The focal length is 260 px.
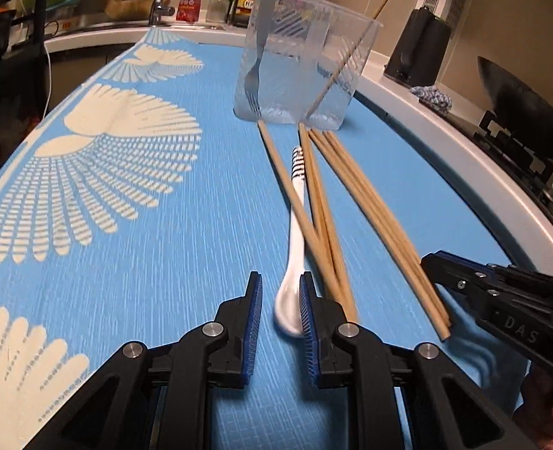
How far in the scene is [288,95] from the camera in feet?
0.895

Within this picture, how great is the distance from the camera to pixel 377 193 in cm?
22.9

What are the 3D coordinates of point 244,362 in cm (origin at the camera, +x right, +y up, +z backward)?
(-0.9, -4.0, -6.9)

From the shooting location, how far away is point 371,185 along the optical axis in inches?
9.00

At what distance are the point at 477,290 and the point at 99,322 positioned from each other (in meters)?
0.196

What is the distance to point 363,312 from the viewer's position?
133mm

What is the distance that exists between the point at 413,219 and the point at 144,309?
8.59 inches

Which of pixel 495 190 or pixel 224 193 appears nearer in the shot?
pixel 224 193

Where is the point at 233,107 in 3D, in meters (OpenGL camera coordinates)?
(-0.054, 0.143, -0.297)

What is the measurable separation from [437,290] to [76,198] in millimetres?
253

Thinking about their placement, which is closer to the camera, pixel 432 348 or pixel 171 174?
pixel 432 348

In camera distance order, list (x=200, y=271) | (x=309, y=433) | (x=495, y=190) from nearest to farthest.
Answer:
(x=309, y=433) → (x=200, y=271) → (x=495, y=190)

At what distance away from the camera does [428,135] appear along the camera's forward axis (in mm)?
334

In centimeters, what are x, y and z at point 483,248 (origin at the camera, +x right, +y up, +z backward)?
(22.3, -2.8, -21.9)

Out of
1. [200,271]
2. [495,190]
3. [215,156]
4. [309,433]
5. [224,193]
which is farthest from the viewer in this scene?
[495,190]

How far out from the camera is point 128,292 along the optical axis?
0.112 metres

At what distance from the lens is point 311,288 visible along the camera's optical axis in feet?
0.344

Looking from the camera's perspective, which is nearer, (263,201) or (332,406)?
(332,406)

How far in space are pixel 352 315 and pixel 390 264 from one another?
57 millimetres

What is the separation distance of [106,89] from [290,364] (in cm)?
34.7

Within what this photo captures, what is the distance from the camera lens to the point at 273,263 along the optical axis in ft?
0.485

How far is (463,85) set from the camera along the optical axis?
2.307 feet

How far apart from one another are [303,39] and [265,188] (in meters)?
0.174
